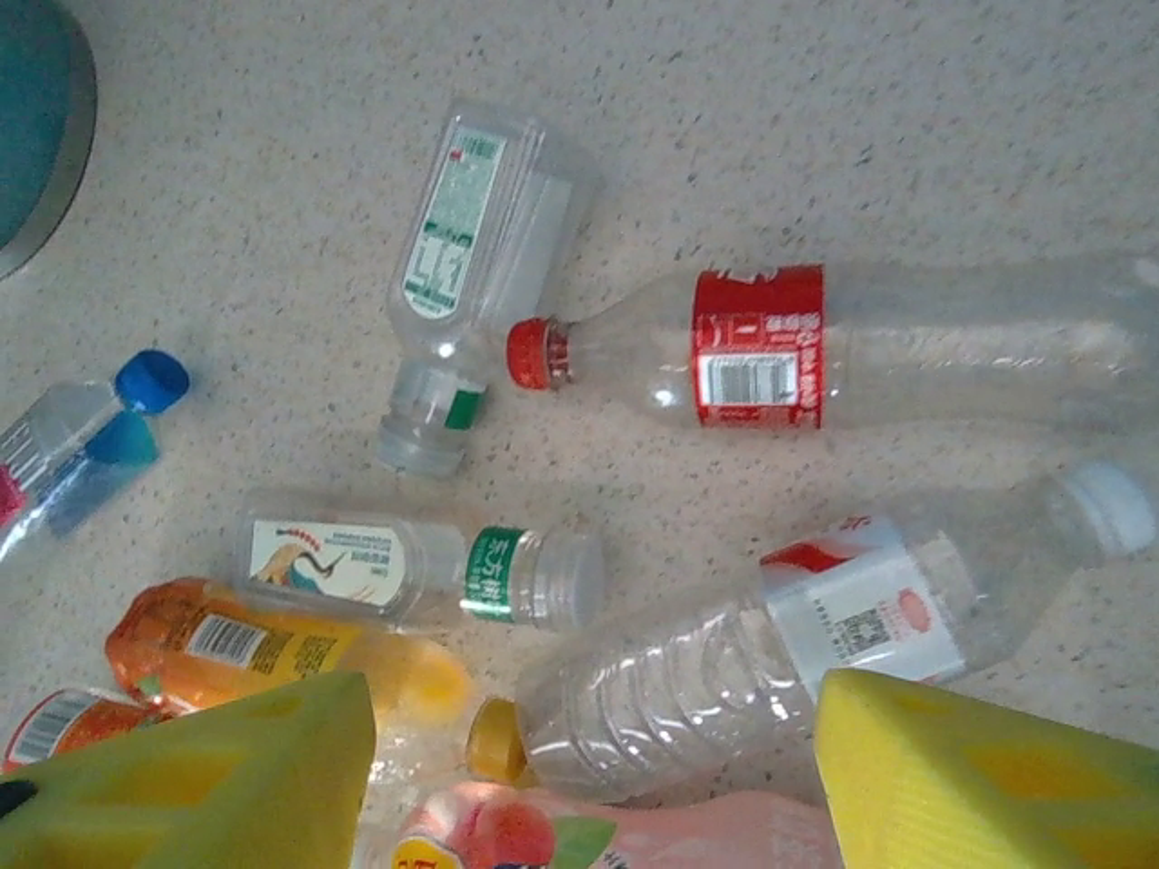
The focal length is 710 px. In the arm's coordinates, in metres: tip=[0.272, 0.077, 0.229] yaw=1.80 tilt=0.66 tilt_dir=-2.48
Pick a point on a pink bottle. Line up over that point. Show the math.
Pink bottle: at (545, 842)
Going straight down, the gripper lands at: (734, 596)
Error right in the picture: about -0.071 m
Error up in the picture: about -0.090 m
Picture right, in the arm's axes = (cos(yaw), sin(yaw)) = (cos(1.80), sin(1.80)) = (-0.227, 0.974)
Picture up, in the arm's axes = (-sin(yaw), cos(yaw)) = (-0.974, -0.227)
Move = error right * picture right + error up * picture up = -0.071 * (-0.227, 0.974) + (-0.090) * (-0.974, -0.227) = (0.104, -0.049) m
Goal = tip + move = (0.272, 0.077) + (0.104, -0.049) = (0.376, 0.028) m
Length of the move = sqrt(0.104^2 + (-0.049)^2) = 0.115 m
Lined up to begin with (within 0.02 m)? 0.115 >= 0.02, so no
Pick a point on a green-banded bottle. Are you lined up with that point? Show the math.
Green-banded bottle: at (408, 563)
Going straight down, the gripper lands at: (734, 596)
Error right in the picture: about -0.129 m
Error up in the picture: about 0.011 m
Picture right, in the arm's axes = (cos(yaw), sin(yaw)) = (cos(1.80), sin(1.80)) = (-0.227, 0.974)
Picture up, in the arm's axes = (-sin(yaw), cos(yaw)) = (-0.974, -0.227)
Move = error right * picture right + error up * picture up = -0.129 * (-0.227, 0.974) + 0.011 * (-0.974, -0.227) = (0.019, -0.128) m
Goal = tip + move = (0.272, 0.077) + (0.019, -0.128) = (0.291, -0.051) m
Length of the move = sqrt(0.019^2 + (-0.128)^2) = 0.129 m
Lined up (within 0.02 m)? 0.129 >= 0.02, so no
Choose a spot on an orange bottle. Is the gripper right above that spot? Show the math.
Orange bottle: at (256, 654)
Going straight down, the gripper lands at: (734, 596)
Error right in the picture: about -0.207 m
Error up in the picture: about -0.029 m
Picture right, in the arm's axes = (cos(yaw), sin(yaw)) = (cos(1.80), sin(1.80)) = (-0.227, 0.974)
Picture up, in the arm's axes = (-sin(yaw), cos(yaw)) = (-0.974, -0.227)
Move = error right * picture right + error up * picture up = -0.207 * (-0.227, 0.974) + (-0.029) * (-0.974, -0.227) = (0.075, -0.195) m
Goal = tip + move = (0.272, 0.077) + (0.075, -0.195) = (0.347, -0.118) m
Length of the move = sqrt(0.075^2 + (-0.195)^2) = 0.209 m
Lined up (within 0.02 m)? 0.209 >= 0.02, so no
